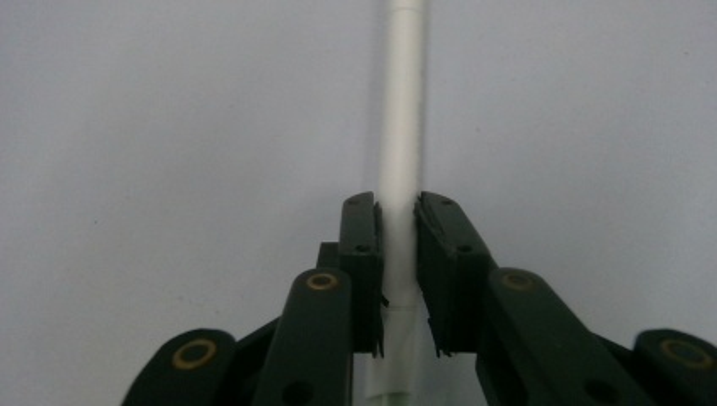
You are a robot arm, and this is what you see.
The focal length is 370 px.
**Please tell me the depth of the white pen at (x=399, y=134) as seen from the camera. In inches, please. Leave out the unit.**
4.6

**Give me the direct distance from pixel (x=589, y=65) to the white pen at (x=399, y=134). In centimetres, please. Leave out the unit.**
6.6

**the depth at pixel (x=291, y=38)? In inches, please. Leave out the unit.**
5.1

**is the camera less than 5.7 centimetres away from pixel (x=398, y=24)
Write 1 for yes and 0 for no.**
0

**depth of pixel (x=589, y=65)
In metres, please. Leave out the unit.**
0.119

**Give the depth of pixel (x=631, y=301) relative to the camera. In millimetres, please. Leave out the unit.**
106

